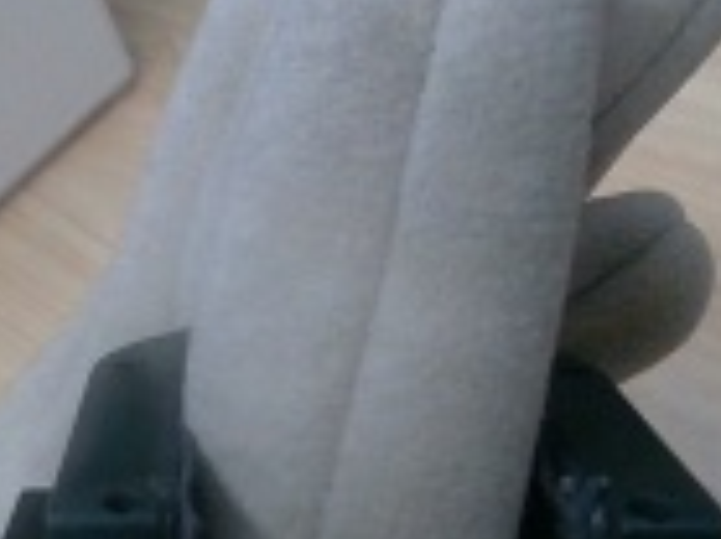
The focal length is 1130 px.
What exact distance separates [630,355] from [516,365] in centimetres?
3.1

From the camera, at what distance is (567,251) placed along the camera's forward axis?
8.0 cm

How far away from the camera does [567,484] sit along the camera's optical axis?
3.08 inches

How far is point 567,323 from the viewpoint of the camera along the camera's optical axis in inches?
3.93

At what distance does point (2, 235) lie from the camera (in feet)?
1.033

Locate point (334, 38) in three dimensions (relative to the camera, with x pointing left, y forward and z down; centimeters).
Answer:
(0.2, 7.9, -1.6)

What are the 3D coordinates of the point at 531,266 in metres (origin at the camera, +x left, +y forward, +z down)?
(-0.011, 0.078, 0.000)

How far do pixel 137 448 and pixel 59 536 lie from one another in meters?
0.011

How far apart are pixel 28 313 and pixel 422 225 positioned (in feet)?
0.768

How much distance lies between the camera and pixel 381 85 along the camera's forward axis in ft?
0.258

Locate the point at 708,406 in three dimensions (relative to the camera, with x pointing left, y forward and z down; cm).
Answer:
(-6.9, 23.5, 2.8)

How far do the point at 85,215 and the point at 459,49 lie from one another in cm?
25.0

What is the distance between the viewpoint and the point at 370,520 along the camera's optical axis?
0.076 m

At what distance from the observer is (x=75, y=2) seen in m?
0.320

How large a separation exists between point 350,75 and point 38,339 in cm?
22.4

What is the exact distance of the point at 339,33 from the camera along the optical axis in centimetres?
7.9

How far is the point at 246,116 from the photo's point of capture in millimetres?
83
